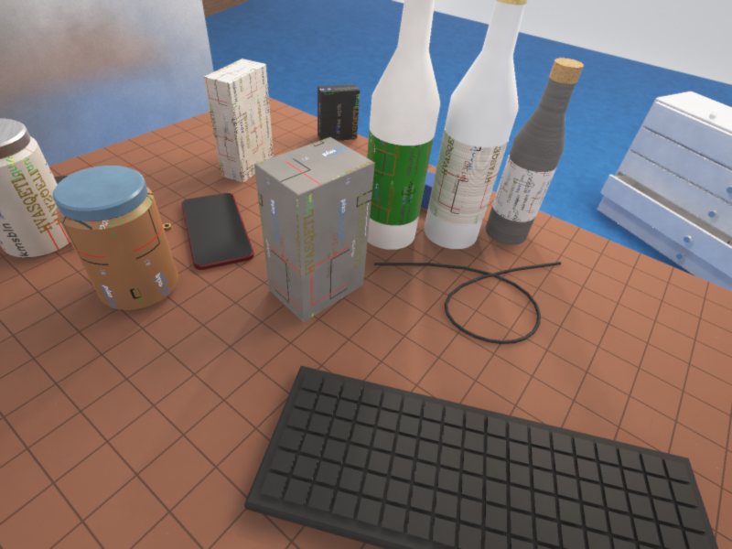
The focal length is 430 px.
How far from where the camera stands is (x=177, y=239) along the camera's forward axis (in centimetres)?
55.8

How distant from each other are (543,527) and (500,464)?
5.2cm

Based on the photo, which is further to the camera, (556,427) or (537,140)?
(537,140)

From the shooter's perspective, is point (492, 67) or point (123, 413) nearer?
point (123, 413)

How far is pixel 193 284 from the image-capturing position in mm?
502

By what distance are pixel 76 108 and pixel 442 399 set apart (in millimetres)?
856

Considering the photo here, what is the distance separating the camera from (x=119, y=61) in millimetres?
829

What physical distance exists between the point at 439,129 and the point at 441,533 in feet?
8.355

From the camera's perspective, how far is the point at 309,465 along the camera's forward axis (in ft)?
1.130

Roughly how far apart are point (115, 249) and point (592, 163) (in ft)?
8.490

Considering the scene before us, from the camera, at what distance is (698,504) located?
1.138 ft

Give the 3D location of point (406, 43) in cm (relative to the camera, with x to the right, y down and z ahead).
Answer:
(4.0, -22.8, 42.3)

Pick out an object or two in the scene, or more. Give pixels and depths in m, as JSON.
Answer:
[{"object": "keyboard", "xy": [465, 477], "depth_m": 0.346}, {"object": "box", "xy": [240, 117], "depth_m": 0.605}, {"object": "jar", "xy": [117, 235], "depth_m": 0.397}]

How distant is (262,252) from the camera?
551 millimetres

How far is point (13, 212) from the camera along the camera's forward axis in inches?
18.36

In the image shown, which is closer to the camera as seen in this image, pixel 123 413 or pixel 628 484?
pixel 628 484

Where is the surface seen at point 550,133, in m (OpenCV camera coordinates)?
(0.214, -0.164, 0.496)

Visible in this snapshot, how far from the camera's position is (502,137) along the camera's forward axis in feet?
1.578
